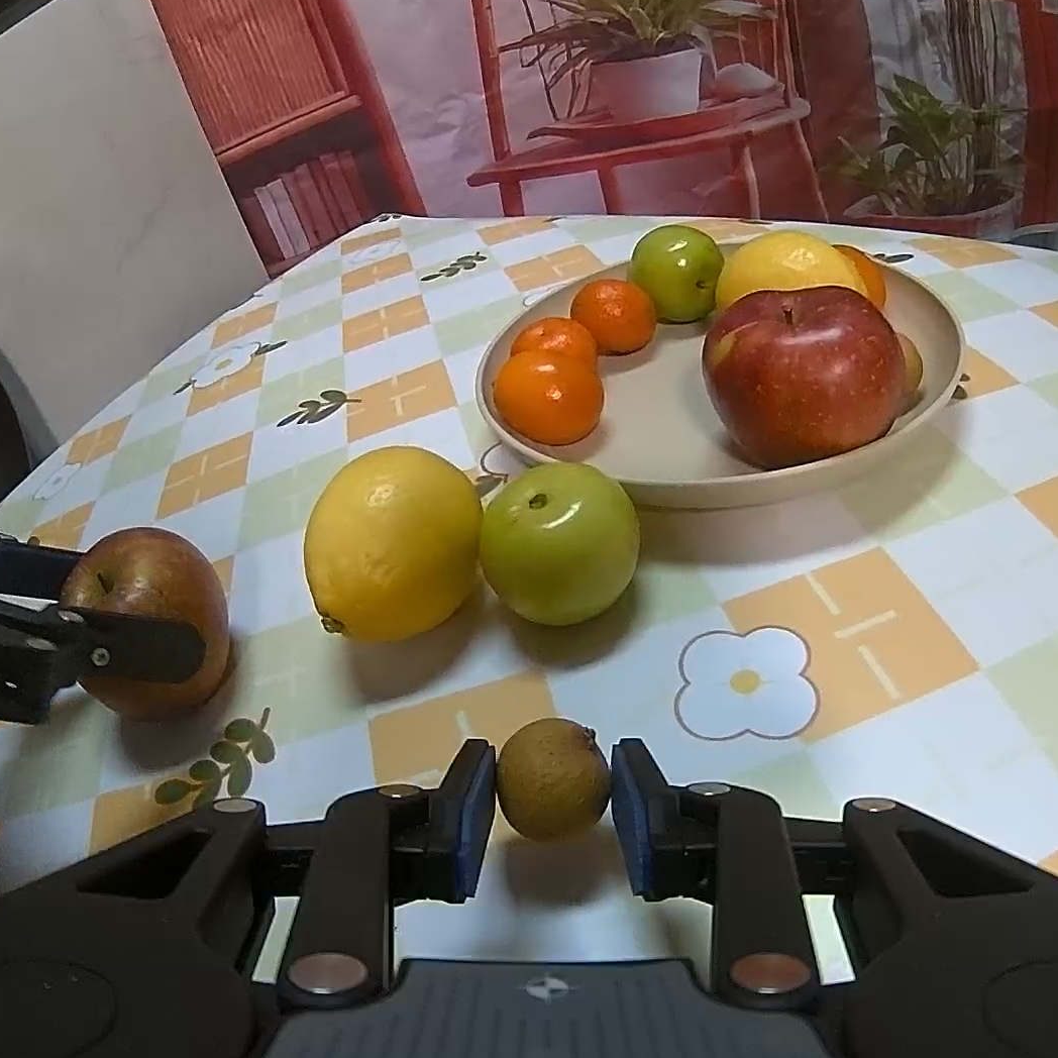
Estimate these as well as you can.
For the green apple at (560, 536), the width is 45 mm.
Of the green apple at (560, 536) and the small brown round fruit at (549, 768), the more distant from the viewpoint is the green apple.
The width of the lemon at (392, 531) is 52 mm.
The lemon at (392, 531) lies at roughly 211 mm from the camera.
